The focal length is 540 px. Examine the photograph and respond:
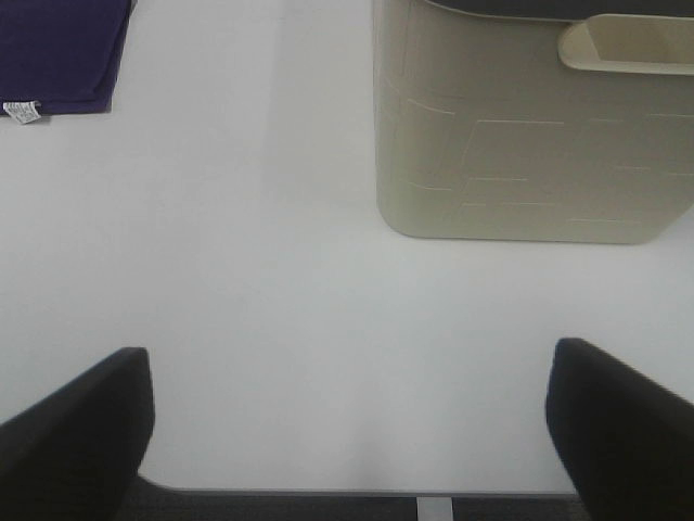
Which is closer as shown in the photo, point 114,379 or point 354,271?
point 114,379

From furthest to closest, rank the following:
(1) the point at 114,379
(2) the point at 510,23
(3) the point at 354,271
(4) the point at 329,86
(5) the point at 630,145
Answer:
(4) the point at 329,86 → (3) the point at 354,271 → (5) the point at 630,145 → (2) the point at 510,23 → (1) the point at 114,379

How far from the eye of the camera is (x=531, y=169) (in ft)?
1.062

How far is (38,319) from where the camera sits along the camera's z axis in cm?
35.7

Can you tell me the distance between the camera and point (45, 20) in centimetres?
50.5

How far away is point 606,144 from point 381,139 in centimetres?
13.1

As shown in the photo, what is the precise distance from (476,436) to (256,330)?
153mm

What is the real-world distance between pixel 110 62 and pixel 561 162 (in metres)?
0.390

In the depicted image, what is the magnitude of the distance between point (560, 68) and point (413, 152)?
93 mm

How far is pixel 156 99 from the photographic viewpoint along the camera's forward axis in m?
0.471

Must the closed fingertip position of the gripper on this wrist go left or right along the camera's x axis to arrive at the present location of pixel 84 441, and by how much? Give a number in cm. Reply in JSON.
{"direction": "left", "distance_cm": 4.4}

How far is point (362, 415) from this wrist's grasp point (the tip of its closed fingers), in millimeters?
224

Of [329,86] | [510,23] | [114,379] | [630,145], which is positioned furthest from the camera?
[329,86]

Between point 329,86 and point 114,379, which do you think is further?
point 329,86

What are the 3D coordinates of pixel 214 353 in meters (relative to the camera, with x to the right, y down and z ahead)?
(-0.085, 0.071, 0.349)

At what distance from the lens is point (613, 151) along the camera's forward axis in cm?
30.7

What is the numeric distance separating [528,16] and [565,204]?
160 mm

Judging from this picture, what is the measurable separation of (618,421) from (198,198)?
0.365m

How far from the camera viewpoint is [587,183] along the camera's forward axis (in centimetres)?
33.6

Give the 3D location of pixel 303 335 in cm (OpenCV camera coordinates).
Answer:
(-2.9, 6.2, 35.8)

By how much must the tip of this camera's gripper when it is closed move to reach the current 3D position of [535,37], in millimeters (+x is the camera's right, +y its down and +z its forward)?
(82, -121, 119)

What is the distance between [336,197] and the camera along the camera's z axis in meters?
0.423

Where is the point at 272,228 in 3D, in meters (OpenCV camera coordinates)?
(-0.056, -0.010, 0.404)

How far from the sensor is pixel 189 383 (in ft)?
1.107

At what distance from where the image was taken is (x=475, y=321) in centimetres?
36.9

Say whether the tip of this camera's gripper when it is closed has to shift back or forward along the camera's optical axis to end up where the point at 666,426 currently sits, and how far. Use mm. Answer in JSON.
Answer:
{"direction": "back", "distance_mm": 38}

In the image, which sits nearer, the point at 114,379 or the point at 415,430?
the point at 114,379
